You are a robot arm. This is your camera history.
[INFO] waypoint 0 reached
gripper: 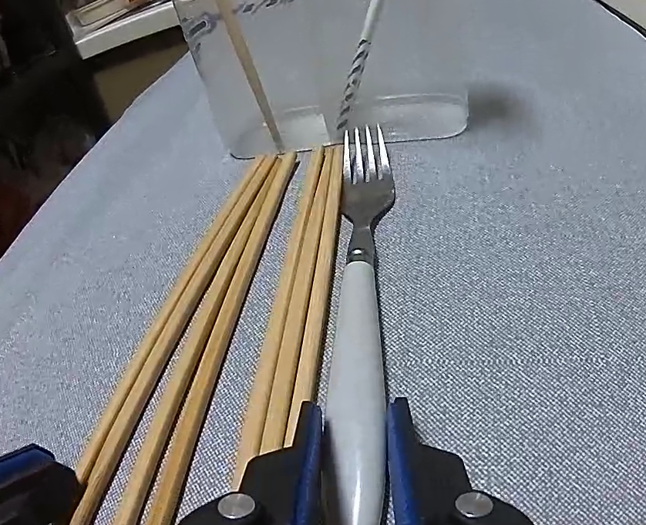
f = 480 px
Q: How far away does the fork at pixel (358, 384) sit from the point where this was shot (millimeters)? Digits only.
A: 132
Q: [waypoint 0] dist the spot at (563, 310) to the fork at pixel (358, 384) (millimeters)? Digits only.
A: 74
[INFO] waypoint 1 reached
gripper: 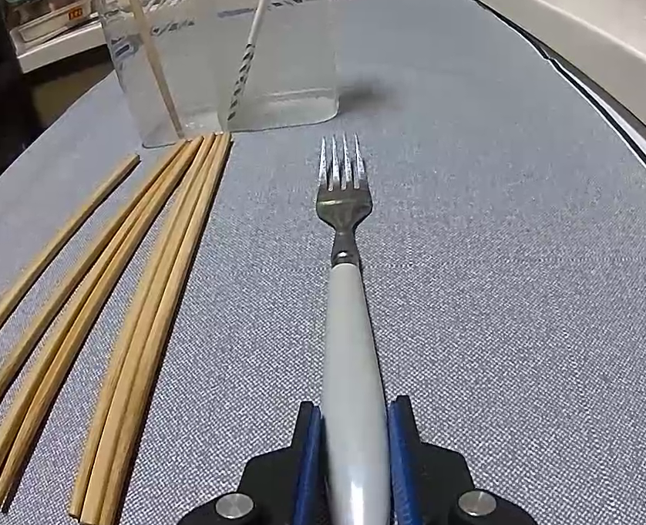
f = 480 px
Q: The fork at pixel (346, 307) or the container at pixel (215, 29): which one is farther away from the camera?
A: container
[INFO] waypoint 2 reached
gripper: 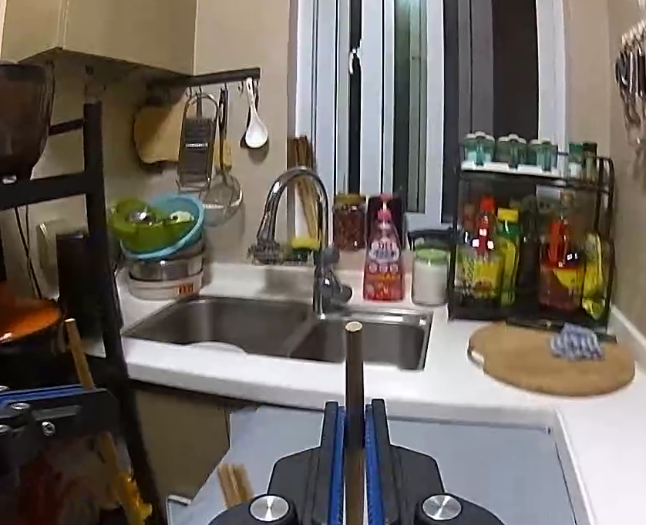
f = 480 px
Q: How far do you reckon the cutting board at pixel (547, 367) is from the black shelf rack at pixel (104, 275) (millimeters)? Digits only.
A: 836
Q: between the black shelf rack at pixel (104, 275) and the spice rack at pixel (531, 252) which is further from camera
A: spice rack
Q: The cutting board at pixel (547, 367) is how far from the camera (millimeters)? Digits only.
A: 786
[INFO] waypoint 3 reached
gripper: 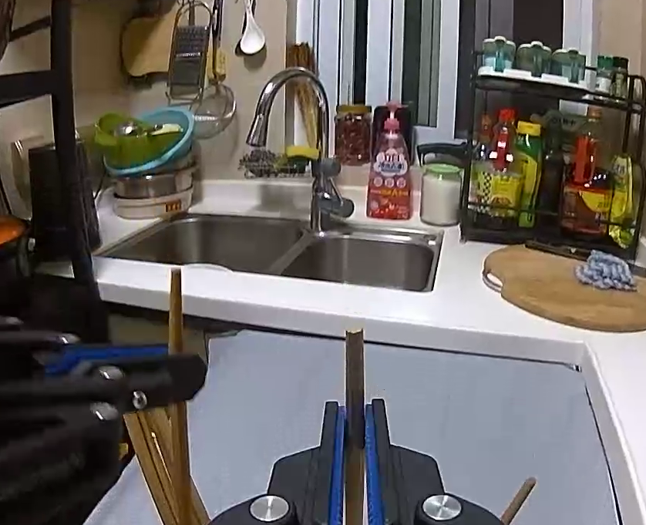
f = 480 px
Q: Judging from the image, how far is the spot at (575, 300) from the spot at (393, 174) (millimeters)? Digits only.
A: 550
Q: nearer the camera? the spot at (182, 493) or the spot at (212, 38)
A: spot at (182, 493)
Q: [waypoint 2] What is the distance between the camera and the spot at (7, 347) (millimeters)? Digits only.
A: 647
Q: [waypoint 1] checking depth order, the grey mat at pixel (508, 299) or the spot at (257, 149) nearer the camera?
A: grey mat at pixel (508, 299)
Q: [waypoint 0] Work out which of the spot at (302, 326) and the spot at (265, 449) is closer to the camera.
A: spot at (265, 449)
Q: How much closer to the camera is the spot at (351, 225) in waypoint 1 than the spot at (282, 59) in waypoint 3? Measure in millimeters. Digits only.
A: 951
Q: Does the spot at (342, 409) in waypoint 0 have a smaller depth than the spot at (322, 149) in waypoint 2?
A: yes
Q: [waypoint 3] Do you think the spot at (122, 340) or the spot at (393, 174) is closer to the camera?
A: spot at (122, 340)
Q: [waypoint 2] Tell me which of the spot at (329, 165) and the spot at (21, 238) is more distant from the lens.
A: spot at (329, 165)
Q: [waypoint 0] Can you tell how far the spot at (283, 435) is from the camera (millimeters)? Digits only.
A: 132
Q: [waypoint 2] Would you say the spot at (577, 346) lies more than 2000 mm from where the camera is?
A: no
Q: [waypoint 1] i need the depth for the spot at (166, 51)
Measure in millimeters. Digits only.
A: 276
